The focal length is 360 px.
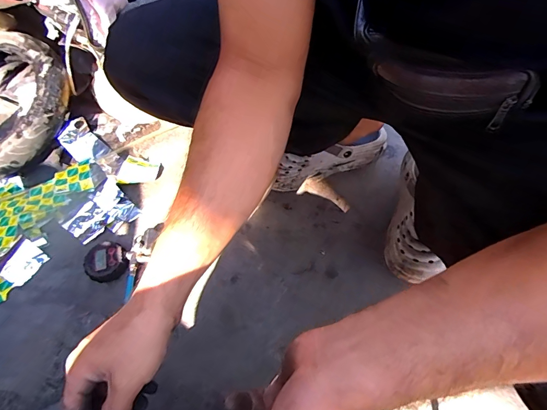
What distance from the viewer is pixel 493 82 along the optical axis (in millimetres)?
343

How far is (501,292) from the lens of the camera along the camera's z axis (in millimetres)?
239

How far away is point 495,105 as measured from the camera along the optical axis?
14.31 inches

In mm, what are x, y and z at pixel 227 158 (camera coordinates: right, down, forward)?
(-46, -47, 352)

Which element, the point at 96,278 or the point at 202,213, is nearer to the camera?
the point at 202,213

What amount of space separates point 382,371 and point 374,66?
11.60 inches

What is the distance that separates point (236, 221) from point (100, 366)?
0.176m

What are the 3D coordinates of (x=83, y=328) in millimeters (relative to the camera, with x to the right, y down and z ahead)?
(-322, 208, 609)

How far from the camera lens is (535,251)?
246mm

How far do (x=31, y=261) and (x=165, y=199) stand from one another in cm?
26.7

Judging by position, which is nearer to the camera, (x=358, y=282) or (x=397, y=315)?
(x=397, y=315)

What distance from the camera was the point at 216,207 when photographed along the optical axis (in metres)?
0.353

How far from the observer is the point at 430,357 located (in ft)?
0.785

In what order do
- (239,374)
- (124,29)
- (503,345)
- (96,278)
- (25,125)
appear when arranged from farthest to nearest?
(25,125) > (96,278) > (239,374) > (124,29) > (503,345)

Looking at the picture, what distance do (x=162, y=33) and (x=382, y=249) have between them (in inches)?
20.79

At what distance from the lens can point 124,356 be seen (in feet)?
1.030

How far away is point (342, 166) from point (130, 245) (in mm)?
450

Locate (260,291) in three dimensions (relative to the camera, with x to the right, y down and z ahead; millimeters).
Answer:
(-23, 150, 640)

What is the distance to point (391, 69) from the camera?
0.374 m

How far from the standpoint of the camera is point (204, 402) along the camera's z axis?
551 millimetres

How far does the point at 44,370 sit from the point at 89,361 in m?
0.342

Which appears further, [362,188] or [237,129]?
[362,188]

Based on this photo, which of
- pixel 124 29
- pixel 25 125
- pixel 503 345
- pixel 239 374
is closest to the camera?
pixel 503 345
